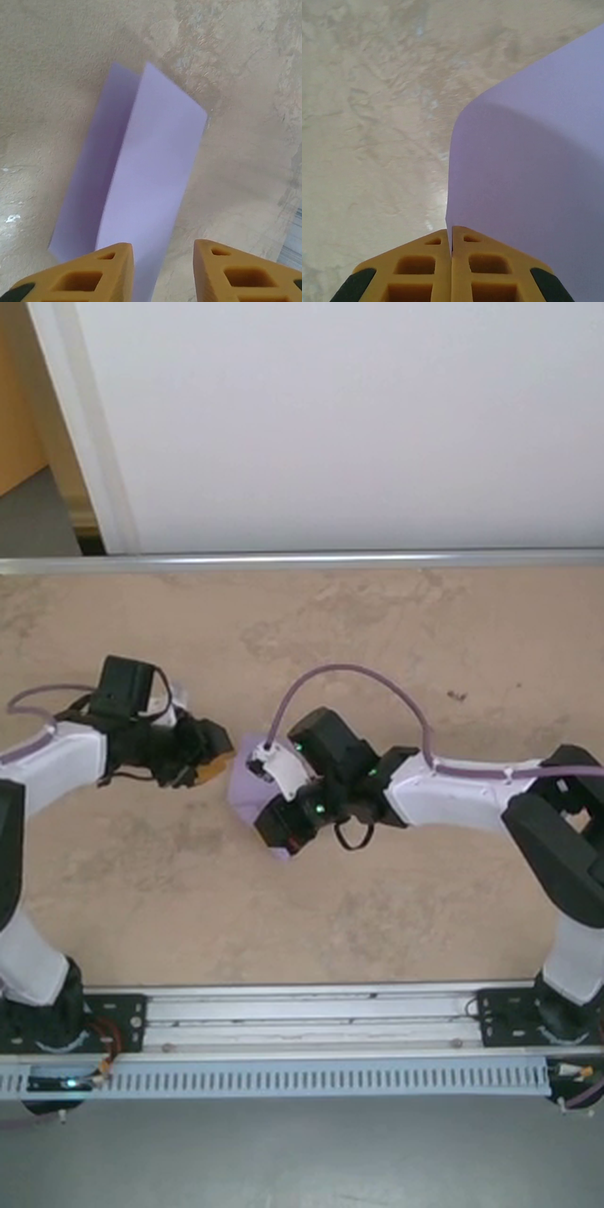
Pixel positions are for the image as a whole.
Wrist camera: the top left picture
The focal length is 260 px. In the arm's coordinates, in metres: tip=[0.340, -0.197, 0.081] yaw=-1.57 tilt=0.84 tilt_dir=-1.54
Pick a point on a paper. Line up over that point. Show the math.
Paper: pixel (149, 165)
Where the gripper would land: (68, 188)
Gap right in the picture ≈ 0.050 m
Gap up in the picture ≈ -0.002 m
Picture right, in the arm's axes = (cos(yaw), sin(yaw)) = (cos(-1.57), sin(-1.57)) = (0.001, -1.000)
Picture up, in the arm's axes = (-sin(yaw), cos(yaw)) = (1.000, 0.001)
Move = gap right × picture right + gap up × picture up = 0.050 × (0.001, -1.000) + (-0.002) × (1.000, 0.001) = (-0.002, -0.050) m
New position = tip + move = (0.340, -0.197) + (-0.002, -0.050) = (0.338, -0.247) m
Length of the move = √((-0.002)² + (-0.050)²) = 0.050 m
Lined up before the move (within 0.02 m)? 0.050 ≥ 0.02, so no
